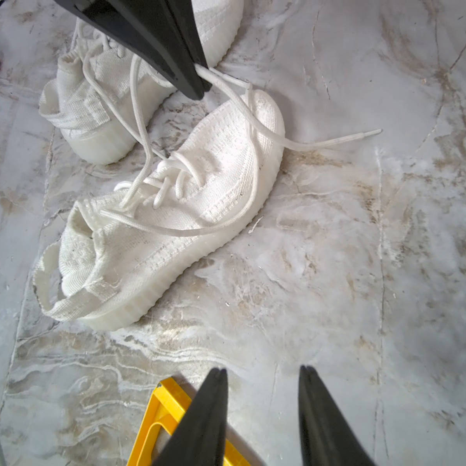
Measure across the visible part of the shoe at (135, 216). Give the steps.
Actual size ≈ 22.9 cm
Edge pixels: (36, 294), (277, 106)
Size in pixels = sqrt((277 - 36)^2 + (294 - 106)^2) = 306 px
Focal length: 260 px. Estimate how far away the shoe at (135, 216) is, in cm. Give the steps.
Depth = focal length * actual size / size in pixels = 260 * 22.9 / 306 = 19.5 cm
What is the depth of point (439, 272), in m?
0.184
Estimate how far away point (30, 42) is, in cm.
40.0
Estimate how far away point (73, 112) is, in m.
0.237
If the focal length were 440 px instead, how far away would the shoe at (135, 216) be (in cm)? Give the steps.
Depth = focal length * actual size / size in pixels = 440 * 22.9 / 306 = 32.9 cm
